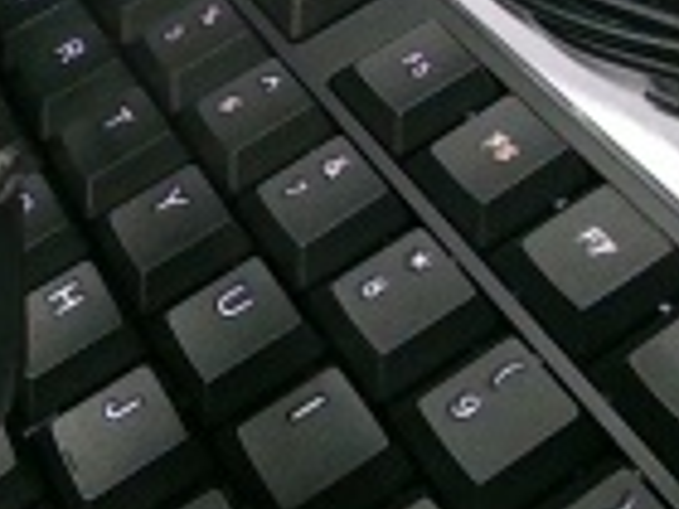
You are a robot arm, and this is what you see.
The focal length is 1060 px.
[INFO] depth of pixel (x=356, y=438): 4.8 inches
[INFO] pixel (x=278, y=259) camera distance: 5.6 inches
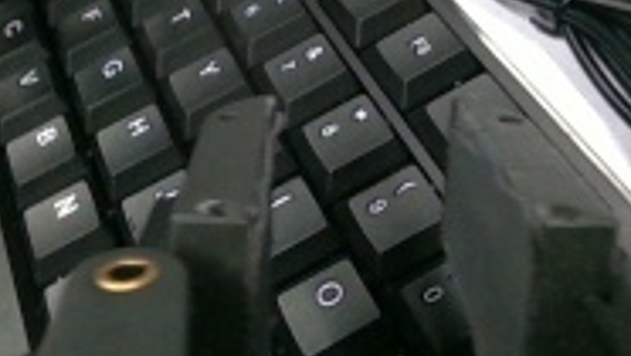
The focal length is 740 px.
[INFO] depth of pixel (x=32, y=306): 5.6 inches
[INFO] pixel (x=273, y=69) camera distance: 6.0 inches
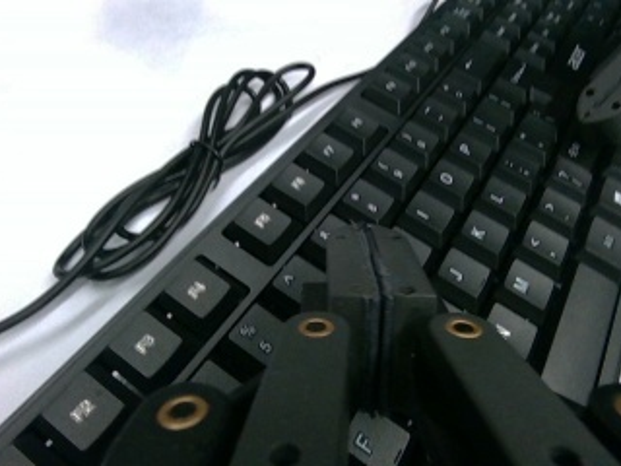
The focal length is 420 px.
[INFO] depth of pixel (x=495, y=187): 5.9 inches
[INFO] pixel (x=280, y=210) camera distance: 5.5 inches
